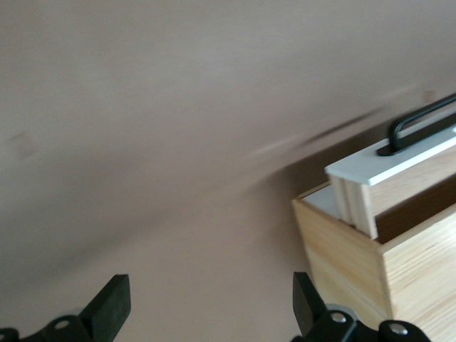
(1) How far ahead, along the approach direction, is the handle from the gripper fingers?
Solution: 0.188 meters
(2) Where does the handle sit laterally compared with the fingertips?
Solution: right: 0.220 meters
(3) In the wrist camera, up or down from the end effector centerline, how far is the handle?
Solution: up: 0.084 meters
